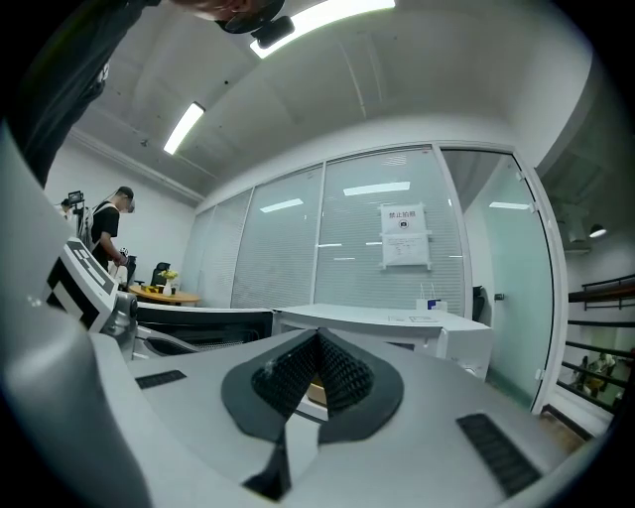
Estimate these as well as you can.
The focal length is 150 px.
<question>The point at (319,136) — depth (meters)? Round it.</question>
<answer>1.61 meters</answer>
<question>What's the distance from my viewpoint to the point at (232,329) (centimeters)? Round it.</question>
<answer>24 centimeters</answer>
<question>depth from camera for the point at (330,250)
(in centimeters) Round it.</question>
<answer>119 centimeters</answer>
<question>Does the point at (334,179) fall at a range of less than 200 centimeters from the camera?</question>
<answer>yes</answer>
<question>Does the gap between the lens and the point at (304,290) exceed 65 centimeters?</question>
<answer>yes</answer>
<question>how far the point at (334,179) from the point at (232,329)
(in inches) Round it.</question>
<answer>56 inches</answer>
